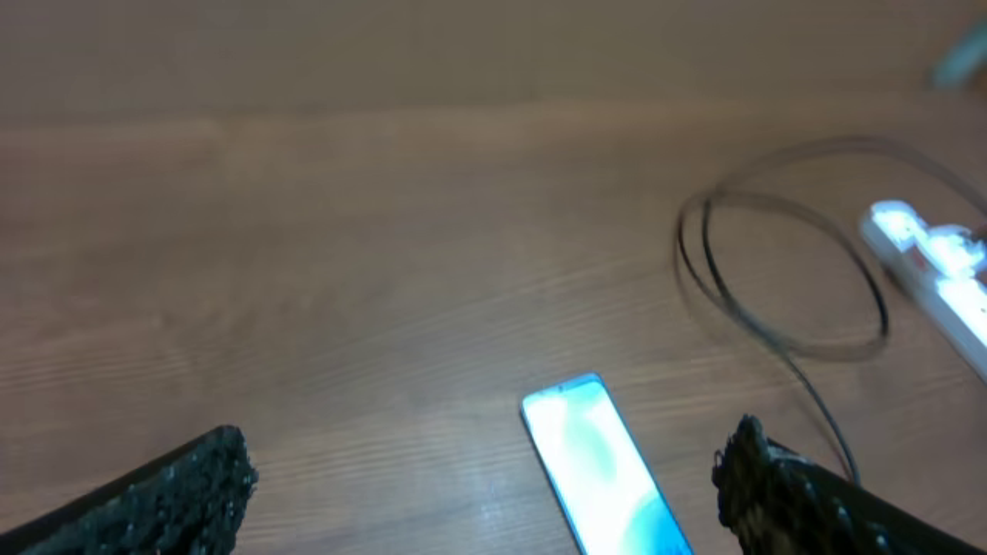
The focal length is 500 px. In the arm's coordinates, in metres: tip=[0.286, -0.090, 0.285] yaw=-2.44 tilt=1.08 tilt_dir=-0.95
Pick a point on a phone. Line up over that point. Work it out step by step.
Phone: pixel (614, 507)
Going straight down, the gripper lands: below the picture
Offset right in the picture ≈ 0.134 m
Offset up in the picture ≈ 0.048 m
Picture right, in the arm's axes = (cos(yaw), sin(yaw)) = (cos(-2.44), sin(-2.44)) = (-0.764, -0.645)
Picture up, in the arm's axes = (-sin(yaw), cos(yaw)) = (0.645, -0.764)
Move = offset right * picture right + offset up * picture up = 0.134 * (-0.764, -0.645) + 0.048 * (0.645, -0.764) = (-0.071, -0.123) m
Goal = tip + move = (0.286, -0.090) + (-0.071, -0.123) = (0.215, -0.213) m
Length of the move = sqrt((-0.071)^2 + (-0.123)^2) = 0.142 m
Lined up before the move (within 0.02 m)? 0.142 >= 0.02, so no
